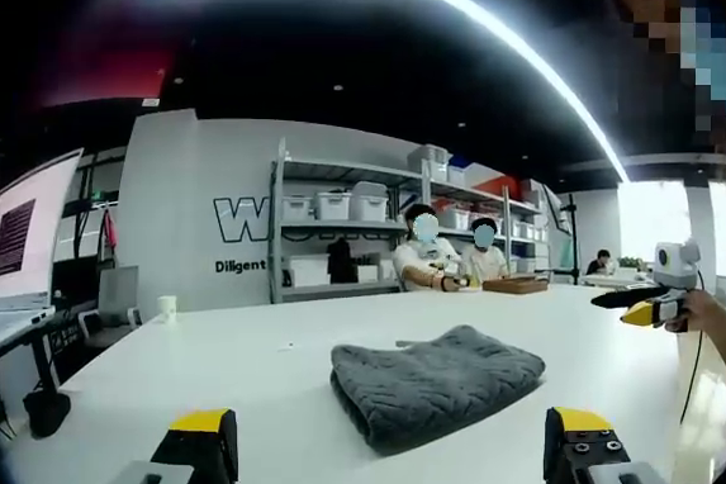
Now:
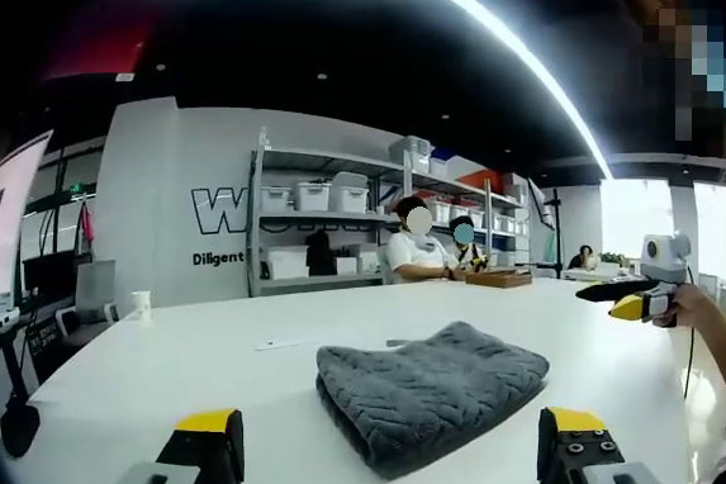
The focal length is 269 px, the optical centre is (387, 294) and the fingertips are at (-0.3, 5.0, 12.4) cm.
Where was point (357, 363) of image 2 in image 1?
[366, 360]
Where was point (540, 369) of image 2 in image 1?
[534, 367]
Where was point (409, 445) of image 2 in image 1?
[404, 426]
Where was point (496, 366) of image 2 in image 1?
[491, 364]
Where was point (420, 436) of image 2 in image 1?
[412, 418]
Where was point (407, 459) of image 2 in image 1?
[402, 438]
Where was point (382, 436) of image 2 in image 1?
[379, 416]
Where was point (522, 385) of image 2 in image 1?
[515, 382]
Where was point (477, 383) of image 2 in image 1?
[471, 378]
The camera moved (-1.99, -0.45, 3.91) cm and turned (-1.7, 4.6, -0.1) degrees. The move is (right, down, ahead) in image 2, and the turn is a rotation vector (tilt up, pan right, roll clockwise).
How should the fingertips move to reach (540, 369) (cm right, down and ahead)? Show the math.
Match in image 1: (534, 367)
Lens distortion: significant, but it mostly cancels in the depth
With the camera's turn undone = (534, 367) rotated by (1.7, -4.6, 0.1) degrees = (506, 356)
Disparity in x = 506 - 540 = -34 px
Pixels from centre = 506 - 387 = 119 px
Depth = (focal length * move right - pixels from centre * move ahead) / disparity = (269 * (-1.99) - 119 * 3.91) / (-34) = (-535.31 - 465.29) / (-34) = -1000.6 / (-34) = 29.4 cm
Right of the camera ≈ 19.5 cm
Down from the camera ≈ 9.6 cm
From the fingertips = (right, down, depth) - fingertips = (19.5, 9.6, 29.4) - (-0.3, 5.0, 12.4) = (19.8, 4.6, 17.0) cm
Is that point where the fingertips would close? no
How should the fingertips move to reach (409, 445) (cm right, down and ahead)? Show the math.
Match in image 1: (404, 426)
Lens distortion: too large to triangulate
Estimated depth ≈ 17.7 cm
Right of the camera ≈ 1.7 cm
Down from the camera ≈ 11.2 cm
From the fingertips = (right, down, depth) - fingertips = (1.7, 11.2, 17.7) - (-0.3, 5.0, 12.4) = (2.0, 6.2, 5.3) cm
Is that point where the fingertips would close? no
